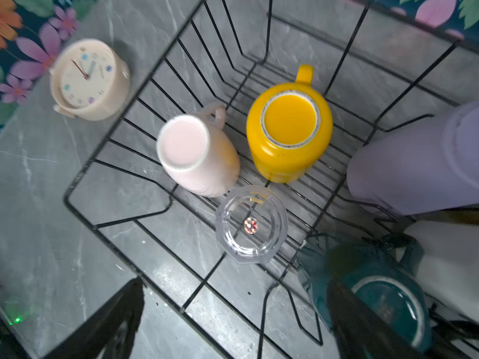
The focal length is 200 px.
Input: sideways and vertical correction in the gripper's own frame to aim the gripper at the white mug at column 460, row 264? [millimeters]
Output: right by 187 millimeters, down by 49 millimeters
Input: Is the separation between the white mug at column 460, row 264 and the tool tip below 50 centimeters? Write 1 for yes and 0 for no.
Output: 1
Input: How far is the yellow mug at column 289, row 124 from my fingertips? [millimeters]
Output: 136 millimeters
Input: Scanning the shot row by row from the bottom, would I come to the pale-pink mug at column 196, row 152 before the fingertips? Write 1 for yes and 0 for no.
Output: 0
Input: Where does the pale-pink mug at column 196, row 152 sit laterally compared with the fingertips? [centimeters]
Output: left by 3.1 centimeters
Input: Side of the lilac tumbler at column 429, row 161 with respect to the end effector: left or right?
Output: right
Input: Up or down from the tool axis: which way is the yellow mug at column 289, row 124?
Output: up
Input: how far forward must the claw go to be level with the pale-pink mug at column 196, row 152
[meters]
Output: 0.112 meters
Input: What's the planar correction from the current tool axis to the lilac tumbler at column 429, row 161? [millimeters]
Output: right by 141 millimeters, up by 30 millimeters
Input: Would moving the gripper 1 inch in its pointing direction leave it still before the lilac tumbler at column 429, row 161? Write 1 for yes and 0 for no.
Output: 1
